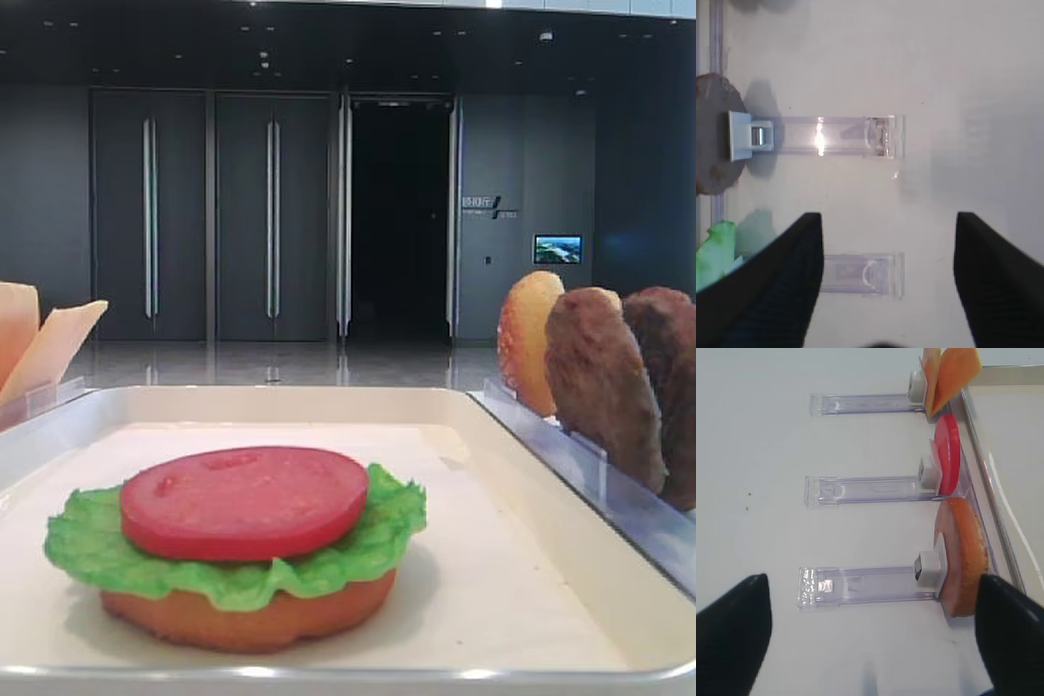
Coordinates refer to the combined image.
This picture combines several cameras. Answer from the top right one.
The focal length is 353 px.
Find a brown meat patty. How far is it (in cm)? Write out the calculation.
Location: (700, 134)
Endpoints: (707, 74), (707, 194)
Apparent size = 194 - 74 = 120 px
Physical size ≈ 8.6 cm
Distance = focal length · physical size / apparent size = 353 · 8.6 / 120 = 25.3 cm
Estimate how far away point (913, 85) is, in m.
0.316
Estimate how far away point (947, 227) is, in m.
0.322
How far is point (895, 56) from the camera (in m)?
0.315
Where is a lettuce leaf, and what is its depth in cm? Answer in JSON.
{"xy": [713, 253], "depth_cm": 26.5}
